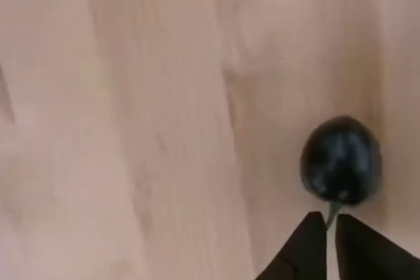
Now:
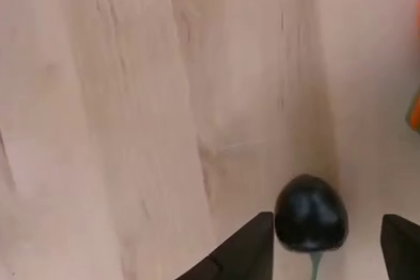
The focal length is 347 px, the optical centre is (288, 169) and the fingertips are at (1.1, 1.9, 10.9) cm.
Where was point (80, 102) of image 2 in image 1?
[87, 18]
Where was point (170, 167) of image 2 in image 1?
[190, 94]
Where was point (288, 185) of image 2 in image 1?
[320, 127]
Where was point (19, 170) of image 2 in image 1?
[19, 102]
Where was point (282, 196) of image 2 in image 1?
[314, 137]
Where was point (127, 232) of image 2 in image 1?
[142, 175]
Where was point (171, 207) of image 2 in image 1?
[191, 142]
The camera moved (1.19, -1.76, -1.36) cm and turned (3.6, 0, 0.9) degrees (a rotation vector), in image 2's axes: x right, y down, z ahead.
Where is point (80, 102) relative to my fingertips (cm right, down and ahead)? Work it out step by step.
In image 1: (87, 18)
Lens distortion: small
With the camera's turn undone = (87, 18) rotated by (-3.6, 0, -0.9) degrees = (90, 46)
Shift in y = 46 - 102 = -56 px
Pixels from centre = 46 - 169 = -123 px
Depth = (focal length · move down - pixels from centre · move ahead) / shift = (347 · (-1.76) - (-123) · (-1.36)) / (-56) = (-610.72 - 167.28) / (-56) = -778 / (-56) = 13.9 cm
Right of the camera = (x - centre x) · depth / focal length = (80 - 288) · 13.9 / 347 = -8.3 cm
Down from the camera = (y - centre y) · depth / focal length = (102 - 169) · 13.9 / 347 = -2.7 cm
From the fingertips = (right, down, depth) - fingertips = (-8.3, -2.7, 13.9) - (1.1, 1.9, 10.9) = (-9.4, -4.6, 3.0) cm
If I closed now, would that point be between the fingertips? no
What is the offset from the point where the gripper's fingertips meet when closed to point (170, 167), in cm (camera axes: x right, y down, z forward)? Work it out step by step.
In image 1: (190, 94)
Lens distortion: small
With the camera's turn undone = (190, 94) rotated by (-3.6, 0, -0.9) degrees = (190, 118)
Shift in y = 118 - 167 = -49 px
Pixels from centre = 118 - 169 = -51 px
Depth = (focal length · move down - pixels from centre · move ahead) / shift = (347 · (-1.76) - (-51) · (-1.36)) / (-49) = (-610.72 - 69.36) / (-49) = -680.08 / (-49) = 13.9 cm
Right of the camera = (x - centre x) · depth / focal length = (170 - 288) · 13.9 / 347 = -4.7 cm
Down from the camera = (y - centre y) · depth / focal length = (167 - 169) · 13.9 / 347 = -0.1 cm
From the fingertips = (right, down, depth) - fingertips = (-4.7, -0.1, 13.9) - (1.1, 1.9, 10.9) = (-5.8, -2.0, 3.0) cm
If I closed now, would that point be between the fingertips? no
